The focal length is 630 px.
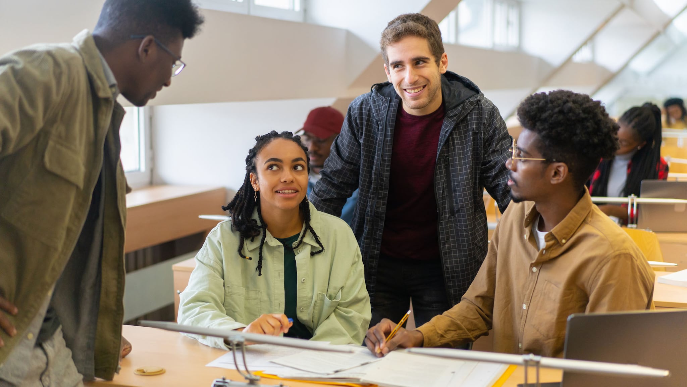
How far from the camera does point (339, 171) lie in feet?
7.58

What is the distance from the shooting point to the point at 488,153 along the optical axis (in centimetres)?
220

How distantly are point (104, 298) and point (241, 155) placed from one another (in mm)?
3264

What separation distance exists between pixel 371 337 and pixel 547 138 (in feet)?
2.26

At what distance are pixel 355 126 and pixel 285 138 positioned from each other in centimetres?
30

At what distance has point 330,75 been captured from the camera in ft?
13.2

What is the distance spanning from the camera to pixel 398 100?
88.2 inches

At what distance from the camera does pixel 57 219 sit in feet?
3.56

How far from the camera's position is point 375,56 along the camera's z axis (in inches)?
158

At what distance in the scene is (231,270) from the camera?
1913 mm

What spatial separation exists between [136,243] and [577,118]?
2.86m

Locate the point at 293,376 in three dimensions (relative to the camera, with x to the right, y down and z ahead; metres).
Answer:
(-0.12, 0.42, 1.47)

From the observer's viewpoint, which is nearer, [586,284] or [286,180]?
[586,284]

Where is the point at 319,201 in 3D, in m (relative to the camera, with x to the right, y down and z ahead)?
(-0.09, 0.03, 2.33)

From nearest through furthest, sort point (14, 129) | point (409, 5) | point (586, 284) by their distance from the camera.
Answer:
point (14, 129), point (586, 284), point (409, 5)

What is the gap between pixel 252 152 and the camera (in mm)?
2172

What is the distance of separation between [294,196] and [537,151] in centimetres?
75

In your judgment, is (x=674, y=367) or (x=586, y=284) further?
(x=586, y=284)

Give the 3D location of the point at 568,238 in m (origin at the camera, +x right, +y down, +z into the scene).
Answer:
(0.57, 0.11, 1.62)

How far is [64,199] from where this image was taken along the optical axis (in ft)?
3.59

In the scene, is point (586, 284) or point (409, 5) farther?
point (409, 5)

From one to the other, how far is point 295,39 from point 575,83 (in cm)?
729

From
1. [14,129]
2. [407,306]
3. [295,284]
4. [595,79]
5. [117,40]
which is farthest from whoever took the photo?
[595,79]
